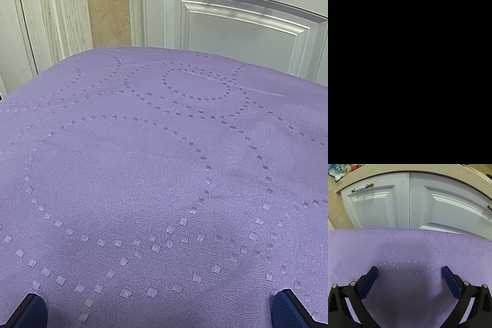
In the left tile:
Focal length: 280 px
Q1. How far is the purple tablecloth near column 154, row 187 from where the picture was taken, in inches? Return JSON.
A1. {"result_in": 5.6}

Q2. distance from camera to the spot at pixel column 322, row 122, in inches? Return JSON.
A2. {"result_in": 8.1}

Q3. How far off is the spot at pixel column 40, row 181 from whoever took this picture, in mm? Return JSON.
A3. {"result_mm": 146}

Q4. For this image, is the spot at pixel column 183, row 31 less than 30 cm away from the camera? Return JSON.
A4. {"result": false}

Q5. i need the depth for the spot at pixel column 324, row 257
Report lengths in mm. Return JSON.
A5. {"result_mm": 114}

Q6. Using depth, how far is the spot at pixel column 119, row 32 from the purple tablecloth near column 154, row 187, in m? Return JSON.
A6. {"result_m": 0.488}

